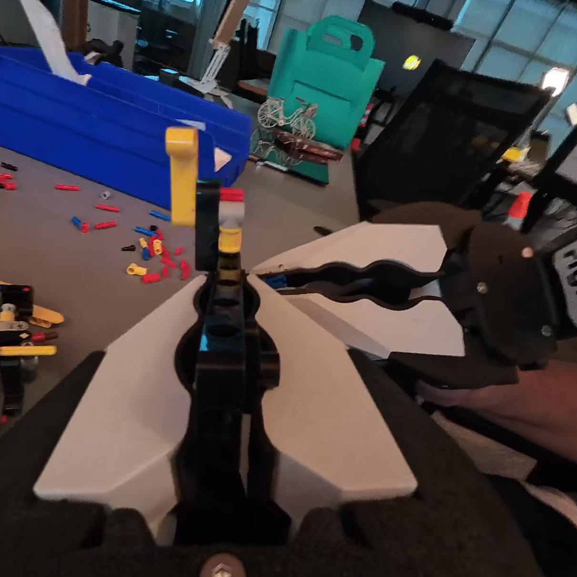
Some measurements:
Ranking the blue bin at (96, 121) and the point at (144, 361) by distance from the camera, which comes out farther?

the blue bin at (96, 121)

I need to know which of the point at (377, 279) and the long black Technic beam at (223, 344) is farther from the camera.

the point at (377, 279)

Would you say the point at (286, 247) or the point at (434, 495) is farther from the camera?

the point at (286, 247)

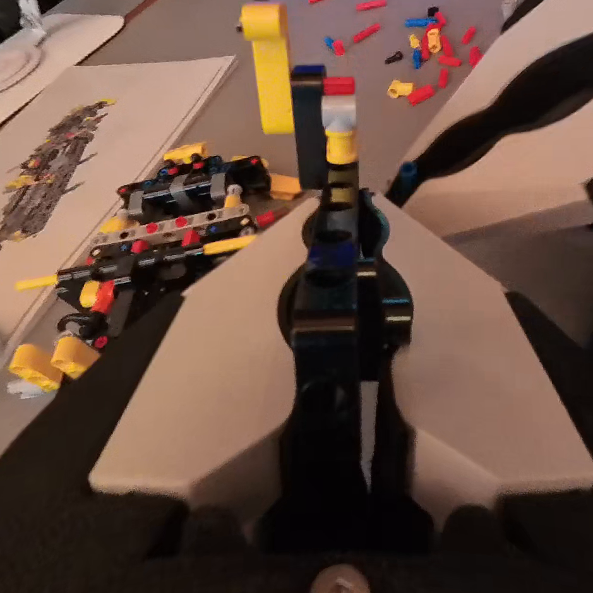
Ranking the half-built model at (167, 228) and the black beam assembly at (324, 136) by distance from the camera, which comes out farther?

the half-built model

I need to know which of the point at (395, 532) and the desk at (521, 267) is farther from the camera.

the desk at (521, 267)

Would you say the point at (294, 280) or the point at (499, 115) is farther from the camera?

the point at (499, 115)

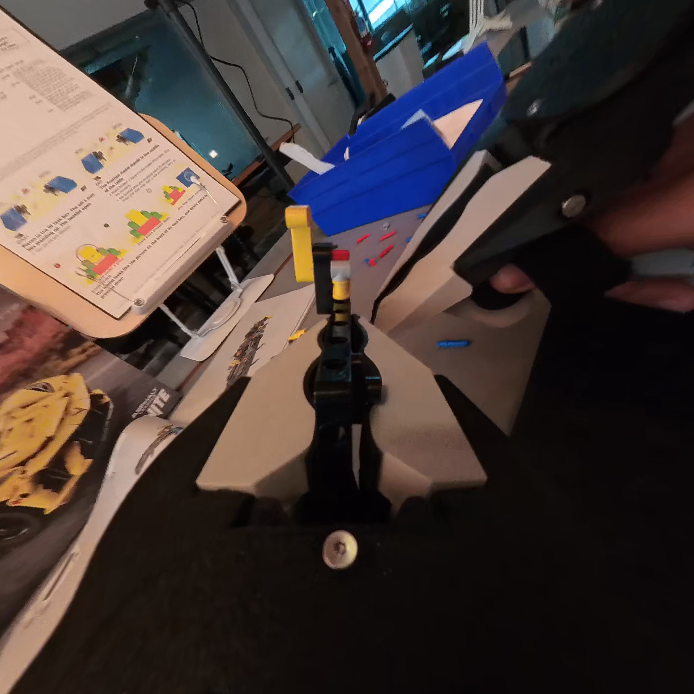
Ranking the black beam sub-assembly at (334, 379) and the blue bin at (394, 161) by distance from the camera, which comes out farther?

the blue bin

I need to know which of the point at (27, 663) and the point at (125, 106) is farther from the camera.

the point at (125, 106)

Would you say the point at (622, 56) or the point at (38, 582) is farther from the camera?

the point at (38, 582)

